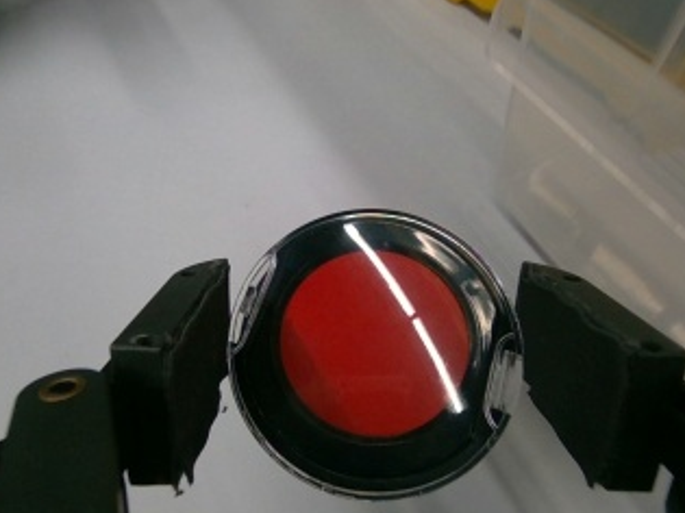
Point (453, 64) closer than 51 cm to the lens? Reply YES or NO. YES
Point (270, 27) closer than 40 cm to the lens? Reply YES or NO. YES
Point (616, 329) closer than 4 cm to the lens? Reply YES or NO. NO
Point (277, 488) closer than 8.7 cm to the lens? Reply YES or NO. NO
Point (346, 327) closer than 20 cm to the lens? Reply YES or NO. YES
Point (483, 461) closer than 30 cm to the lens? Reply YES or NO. YES
